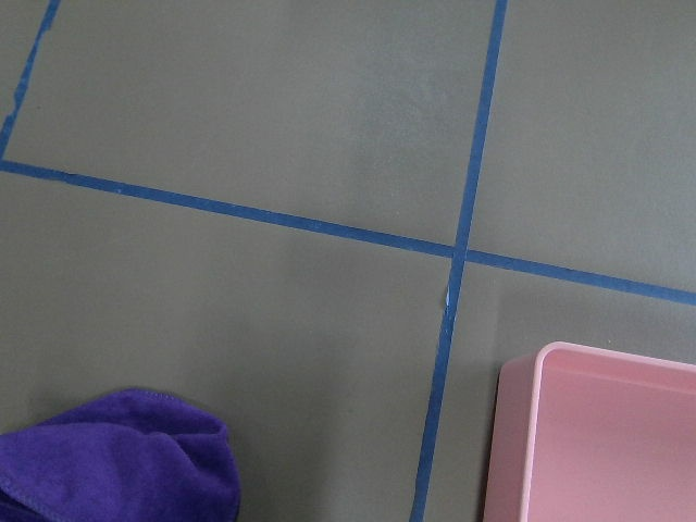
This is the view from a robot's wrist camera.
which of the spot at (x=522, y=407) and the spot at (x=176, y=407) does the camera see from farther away The spot at (x=176, y=407).
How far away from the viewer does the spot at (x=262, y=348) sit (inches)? 15.6 inches.
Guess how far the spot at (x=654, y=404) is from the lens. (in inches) 15.1 inches.
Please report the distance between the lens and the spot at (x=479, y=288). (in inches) 16.0 inches.
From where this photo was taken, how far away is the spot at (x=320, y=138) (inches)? 17.0 inches.
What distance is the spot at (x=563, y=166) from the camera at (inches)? 16.7 inches.
